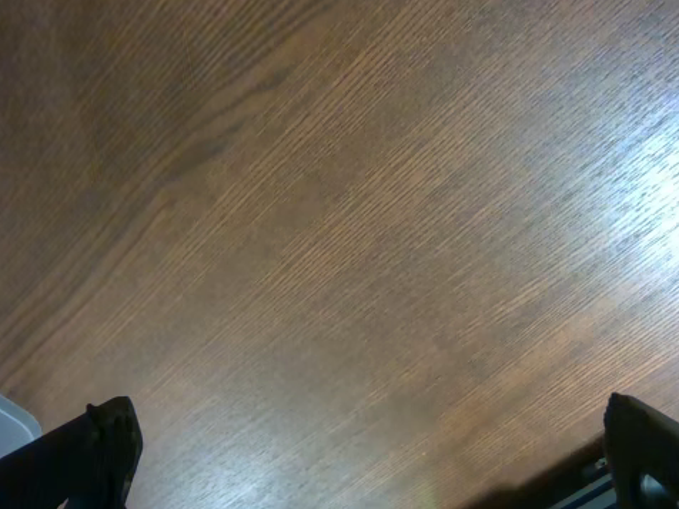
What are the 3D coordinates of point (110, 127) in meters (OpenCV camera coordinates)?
(-0.125, -0.069, 0.257)

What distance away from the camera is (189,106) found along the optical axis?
0.817 feet

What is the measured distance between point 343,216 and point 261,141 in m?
0.060

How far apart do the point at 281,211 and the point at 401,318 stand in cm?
9.8

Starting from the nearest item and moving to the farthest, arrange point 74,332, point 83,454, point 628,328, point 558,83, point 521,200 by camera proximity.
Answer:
point 83,454, point 558,83, point 521,200, point 628,328, point 74,332

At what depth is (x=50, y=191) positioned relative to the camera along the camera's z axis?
274 millimetres

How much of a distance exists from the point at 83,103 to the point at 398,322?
217mm

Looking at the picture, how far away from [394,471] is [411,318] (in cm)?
12.8

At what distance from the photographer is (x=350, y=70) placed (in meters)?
0.235

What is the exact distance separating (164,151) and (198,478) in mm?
244

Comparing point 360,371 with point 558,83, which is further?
point 360,371

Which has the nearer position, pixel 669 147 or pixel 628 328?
pixel 669 147

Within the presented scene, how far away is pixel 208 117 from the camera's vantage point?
25.0 centimetres

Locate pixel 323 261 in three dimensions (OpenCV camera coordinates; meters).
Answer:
(-0.009, 0.004, 0.276)

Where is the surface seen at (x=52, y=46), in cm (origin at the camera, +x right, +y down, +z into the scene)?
(-14.8, -10.8, 24.4)

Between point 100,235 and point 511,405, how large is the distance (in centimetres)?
28.3

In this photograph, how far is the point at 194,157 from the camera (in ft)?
0.851

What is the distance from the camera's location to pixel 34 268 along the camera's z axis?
0.968ft

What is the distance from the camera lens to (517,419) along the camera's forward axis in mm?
310

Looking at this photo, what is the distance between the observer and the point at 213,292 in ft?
0.953

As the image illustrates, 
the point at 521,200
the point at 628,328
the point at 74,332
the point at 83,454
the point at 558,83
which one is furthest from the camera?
the point at 74,332

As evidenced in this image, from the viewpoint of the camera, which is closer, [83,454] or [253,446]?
[83,454]

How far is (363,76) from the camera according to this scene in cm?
23.6
